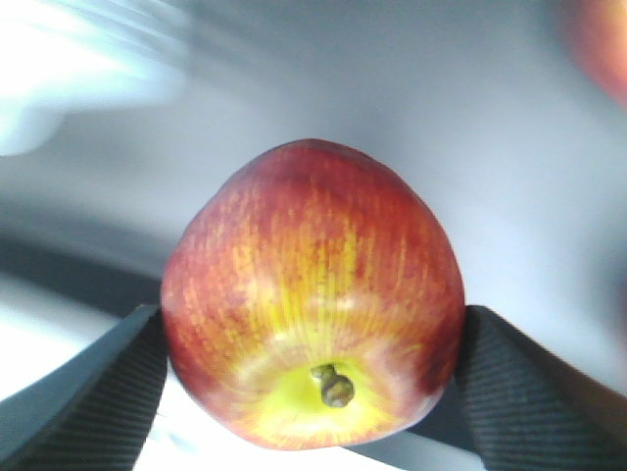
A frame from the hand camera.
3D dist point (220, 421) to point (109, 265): 20.0 centimetres
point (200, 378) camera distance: 10.6 centimetres
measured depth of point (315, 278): 9.2 centimetres
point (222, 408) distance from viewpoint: 10.7 centimetres
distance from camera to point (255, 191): 10.4 centimetres
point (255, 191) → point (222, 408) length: 4.8 centimetres
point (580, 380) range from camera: 8.3 centimetres
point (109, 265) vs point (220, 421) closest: Point (220, 421)
